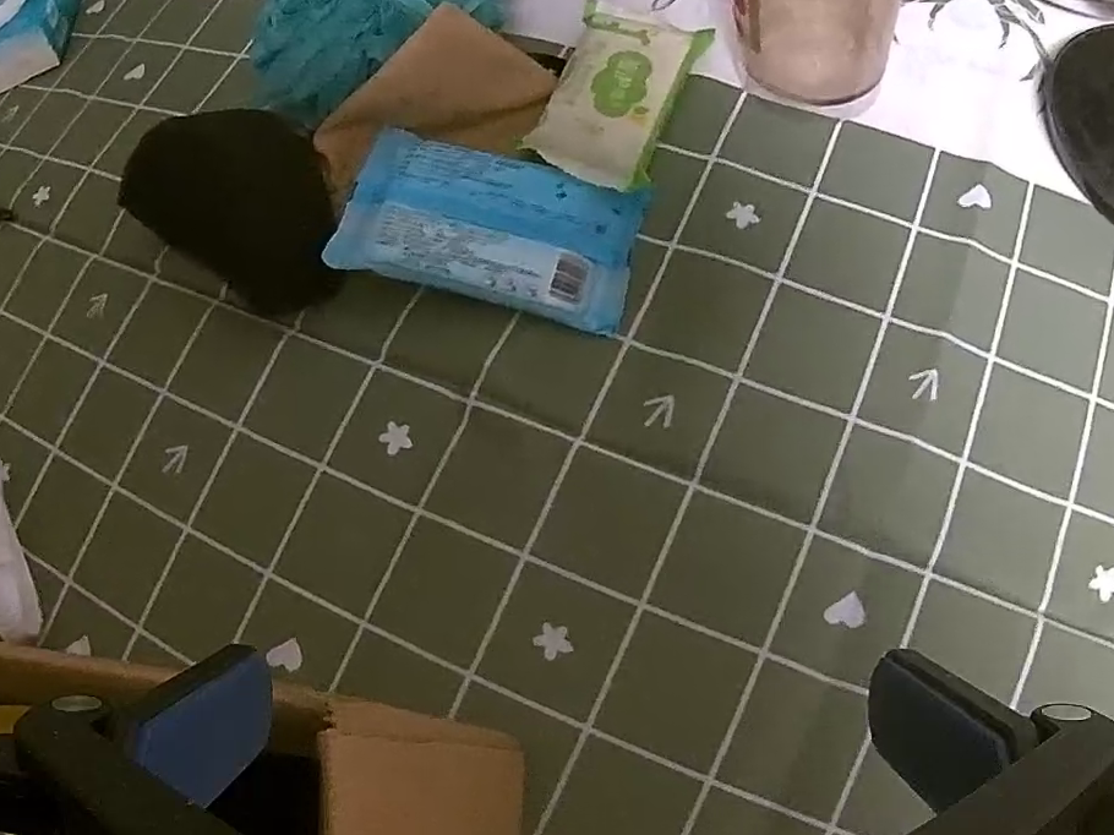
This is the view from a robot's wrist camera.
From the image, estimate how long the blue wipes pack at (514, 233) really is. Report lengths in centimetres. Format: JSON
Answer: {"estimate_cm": 12.0}
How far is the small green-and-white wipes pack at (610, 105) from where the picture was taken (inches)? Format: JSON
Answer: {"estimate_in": 14.9}
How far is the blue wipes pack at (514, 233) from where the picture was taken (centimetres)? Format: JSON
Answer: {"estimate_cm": 36.6}
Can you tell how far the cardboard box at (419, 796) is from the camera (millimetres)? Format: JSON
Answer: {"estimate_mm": 196}
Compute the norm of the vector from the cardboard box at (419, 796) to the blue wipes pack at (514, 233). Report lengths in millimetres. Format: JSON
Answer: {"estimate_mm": 236}
